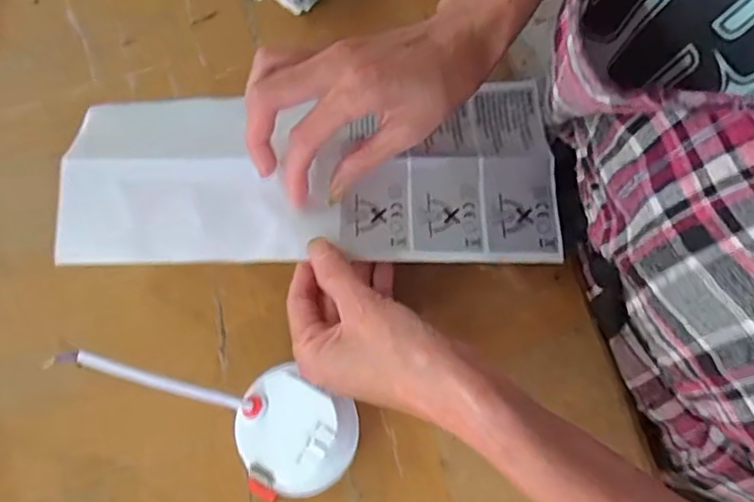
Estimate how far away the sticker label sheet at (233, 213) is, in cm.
36.3
